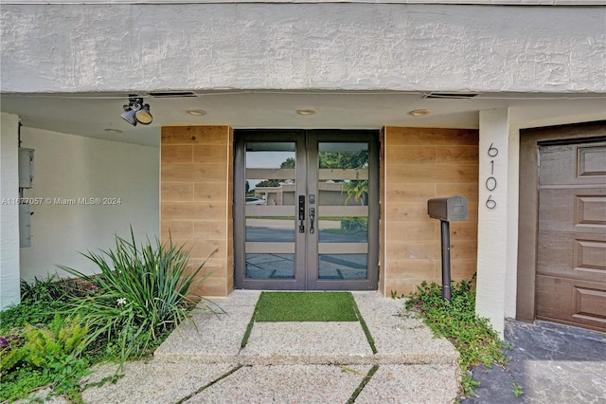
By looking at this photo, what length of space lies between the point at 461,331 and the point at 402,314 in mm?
612

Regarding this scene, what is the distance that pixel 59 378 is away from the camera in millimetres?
2225

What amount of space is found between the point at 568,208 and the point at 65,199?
7049 millimetres

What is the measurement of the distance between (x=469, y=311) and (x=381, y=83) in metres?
2.73

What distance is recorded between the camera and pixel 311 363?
2.50 metres

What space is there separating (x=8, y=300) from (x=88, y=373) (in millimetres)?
1986

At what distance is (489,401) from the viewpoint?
85.3 inches

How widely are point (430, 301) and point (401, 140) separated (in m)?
2.11

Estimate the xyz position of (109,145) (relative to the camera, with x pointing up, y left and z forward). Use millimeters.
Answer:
(993, 3413, 4758)

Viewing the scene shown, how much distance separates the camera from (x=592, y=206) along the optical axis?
3131 millimetres

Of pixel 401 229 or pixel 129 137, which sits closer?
pixel 401 229

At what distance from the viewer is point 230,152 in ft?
12.3

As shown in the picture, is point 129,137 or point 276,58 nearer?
point 276,58

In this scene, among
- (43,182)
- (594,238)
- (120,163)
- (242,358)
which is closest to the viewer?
(242,358)

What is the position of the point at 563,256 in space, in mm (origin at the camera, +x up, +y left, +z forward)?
(-656, -3143, 3252)

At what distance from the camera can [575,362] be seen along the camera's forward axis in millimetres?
2631

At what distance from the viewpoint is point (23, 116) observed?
11.0 feet

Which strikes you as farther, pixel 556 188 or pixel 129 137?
pixel 129 137

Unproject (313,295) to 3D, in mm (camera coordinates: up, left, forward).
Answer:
(-1322, -154, 3826)

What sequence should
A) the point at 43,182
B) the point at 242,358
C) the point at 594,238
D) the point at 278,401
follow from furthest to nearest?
the point at 43,182 → the point at 594,238 → the point at 242,358 → the point at 278,401

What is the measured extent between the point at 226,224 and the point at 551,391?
3.68 meters

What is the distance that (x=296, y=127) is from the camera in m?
3.74

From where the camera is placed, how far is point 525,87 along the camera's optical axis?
96.8 inches
